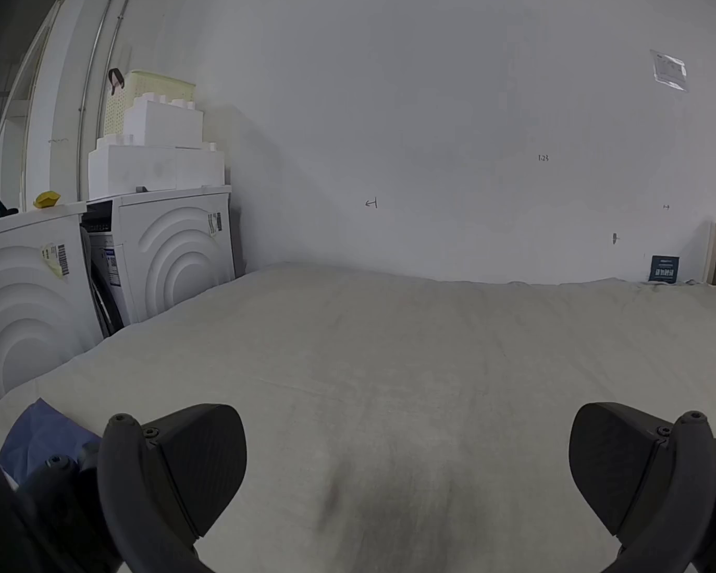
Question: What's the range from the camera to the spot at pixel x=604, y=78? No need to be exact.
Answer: 66 cm

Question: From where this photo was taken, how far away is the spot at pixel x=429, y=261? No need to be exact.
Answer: 110 cm

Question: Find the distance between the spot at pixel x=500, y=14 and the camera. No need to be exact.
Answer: 71 cm

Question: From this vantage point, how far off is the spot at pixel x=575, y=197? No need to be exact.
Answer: 86 cm

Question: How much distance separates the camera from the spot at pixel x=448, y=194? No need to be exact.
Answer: 100 cm

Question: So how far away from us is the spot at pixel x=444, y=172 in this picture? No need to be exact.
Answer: 98 cm

